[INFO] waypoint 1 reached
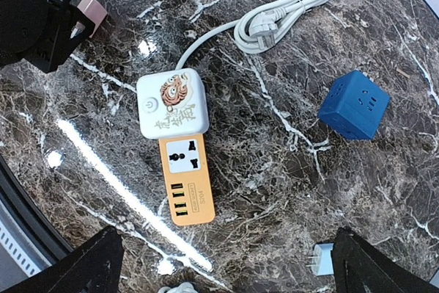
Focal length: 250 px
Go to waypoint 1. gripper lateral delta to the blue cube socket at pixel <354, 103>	right: 13.8 cm
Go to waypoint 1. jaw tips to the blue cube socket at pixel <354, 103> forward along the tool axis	17.3 cm
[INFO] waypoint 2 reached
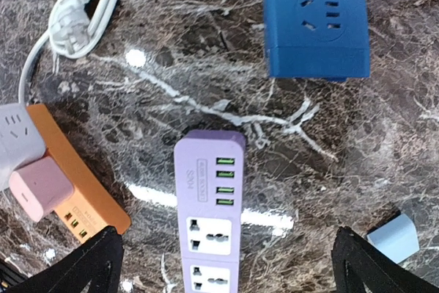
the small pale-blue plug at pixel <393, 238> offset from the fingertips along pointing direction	4.7 cm
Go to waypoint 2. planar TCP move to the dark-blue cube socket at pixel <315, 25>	right: 4.6 cm, then up: 7.8 cm
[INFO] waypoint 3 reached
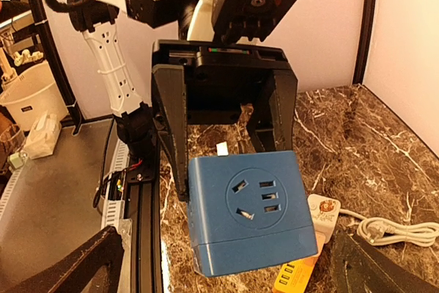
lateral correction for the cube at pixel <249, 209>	right
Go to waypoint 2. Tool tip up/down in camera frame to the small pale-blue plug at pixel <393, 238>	down
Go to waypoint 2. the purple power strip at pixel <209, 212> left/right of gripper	left
